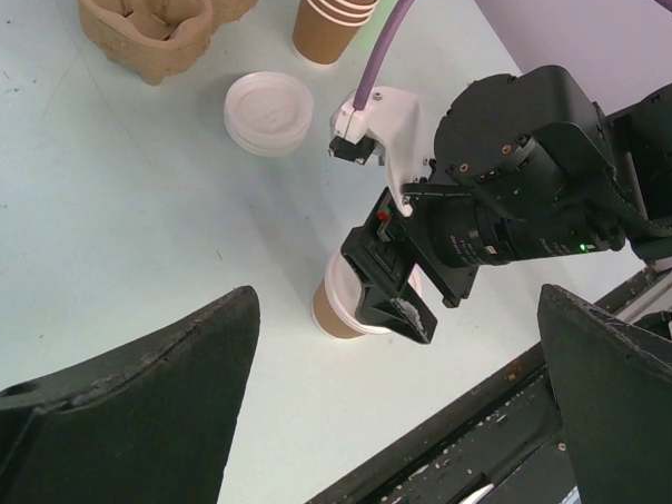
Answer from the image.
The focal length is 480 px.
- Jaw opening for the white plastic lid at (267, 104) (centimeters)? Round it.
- 9 centimeters
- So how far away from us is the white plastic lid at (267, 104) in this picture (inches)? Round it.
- 21 inches
